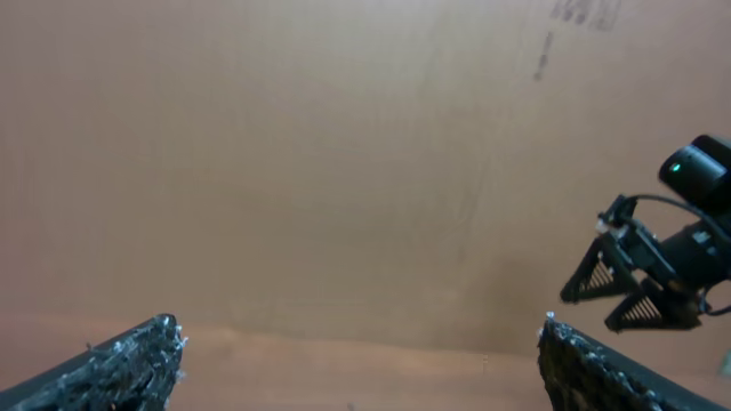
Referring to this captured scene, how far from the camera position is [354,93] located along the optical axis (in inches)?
23.11

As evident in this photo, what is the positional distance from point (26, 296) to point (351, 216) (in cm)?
52.8

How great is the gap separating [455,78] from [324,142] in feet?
0.78

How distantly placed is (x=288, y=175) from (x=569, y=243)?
1.758 ft

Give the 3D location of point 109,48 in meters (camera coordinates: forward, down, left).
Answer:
(0.527, -0.226, 0.370)

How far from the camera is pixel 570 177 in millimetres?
673

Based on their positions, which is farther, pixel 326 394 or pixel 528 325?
pixel 528 325

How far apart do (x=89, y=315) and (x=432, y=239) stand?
57.5 centimetres

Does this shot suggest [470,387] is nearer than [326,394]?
No

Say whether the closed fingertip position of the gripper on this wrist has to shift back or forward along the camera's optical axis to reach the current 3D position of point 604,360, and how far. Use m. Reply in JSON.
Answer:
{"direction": "back", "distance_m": 0.023}

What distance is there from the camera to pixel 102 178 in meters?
0.56

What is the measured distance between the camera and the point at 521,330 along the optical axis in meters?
0.73

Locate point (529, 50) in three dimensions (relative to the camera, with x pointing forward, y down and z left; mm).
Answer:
(612, -258, -270)

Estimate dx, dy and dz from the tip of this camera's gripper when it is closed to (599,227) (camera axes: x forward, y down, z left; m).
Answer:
(0.362, -0.007, -0.289)

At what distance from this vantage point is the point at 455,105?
0.61 m

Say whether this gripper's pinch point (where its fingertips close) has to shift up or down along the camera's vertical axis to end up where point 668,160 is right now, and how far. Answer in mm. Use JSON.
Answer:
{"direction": "up", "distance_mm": 86}

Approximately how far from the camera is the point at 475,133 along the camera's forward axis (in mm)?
630

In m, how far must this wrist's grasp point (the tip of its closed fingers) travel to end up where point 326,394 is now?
0.49

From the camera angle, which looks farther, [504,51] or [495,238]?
[495,238]

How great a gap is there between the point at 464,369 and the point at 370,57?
21.59 inches

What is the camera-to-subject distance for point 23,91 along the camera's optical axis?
524 mm

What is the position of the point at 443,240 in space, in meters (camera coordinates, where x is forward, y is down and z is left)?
(0.665, 0.061, -0.137)

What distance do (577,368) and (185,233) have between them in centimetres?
61.7

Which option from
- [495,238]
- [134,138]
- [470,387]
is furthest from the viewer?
[495,238]

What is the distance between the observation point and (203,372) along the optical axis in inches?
20.31

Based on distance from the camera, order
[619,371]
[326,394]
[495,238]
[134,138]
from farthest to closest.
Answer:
[495,238], [134,138], [326,394], [619,371]

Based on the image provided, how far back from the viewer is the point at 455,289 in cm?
68.8
